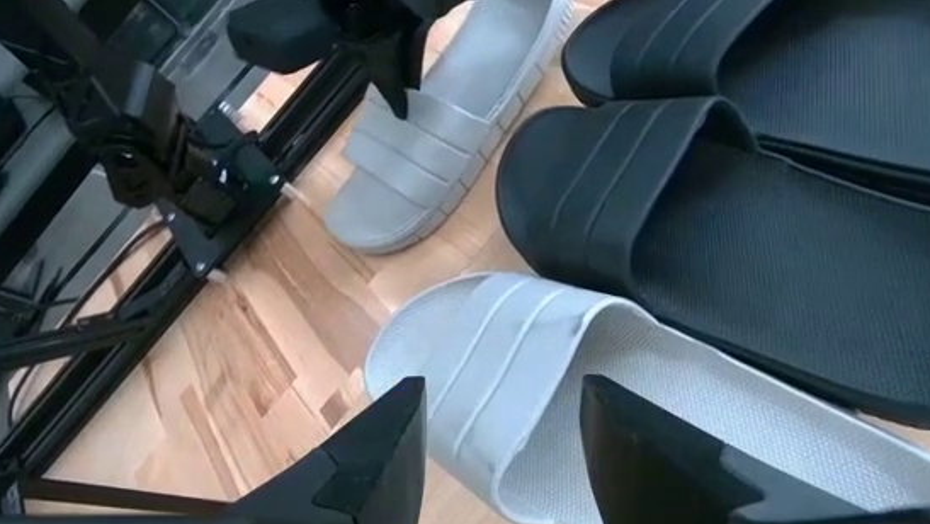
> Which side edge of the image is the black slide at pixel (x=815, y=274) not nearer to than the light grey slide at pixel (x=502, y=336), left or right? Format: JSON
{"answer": "left"}
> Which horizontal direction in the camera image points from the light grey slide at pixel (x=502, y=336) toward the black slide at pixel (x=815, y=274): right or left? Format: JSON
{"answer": "right"}
